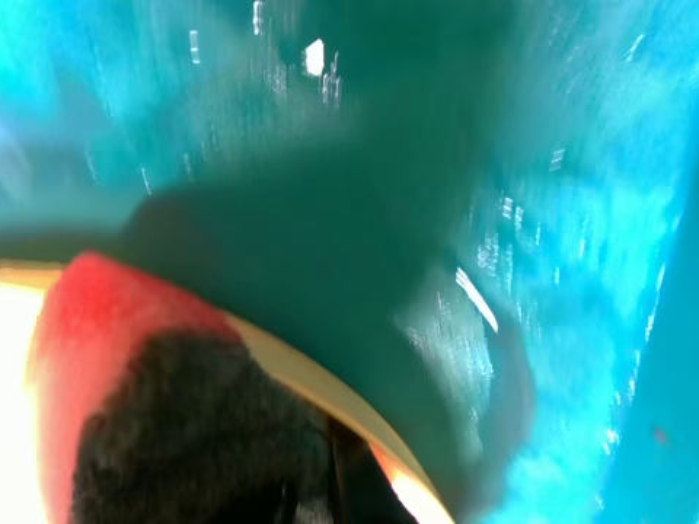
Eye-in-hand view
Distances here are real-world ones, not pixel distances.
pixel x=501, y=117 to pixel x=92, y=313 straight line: 86 mm.
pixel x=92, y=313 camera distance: 94 mm.
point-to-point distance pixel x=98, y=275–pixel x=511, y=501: 112 mm.
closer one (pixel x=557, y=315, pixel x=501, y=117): Pixel x=501, y=117.
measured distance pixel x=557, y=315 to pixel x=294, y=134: 60 mm.
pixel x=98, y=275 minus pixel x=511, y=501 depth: -23 mm.
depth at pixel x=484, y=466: 117 mm.
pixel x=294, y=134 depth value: 79 mm.
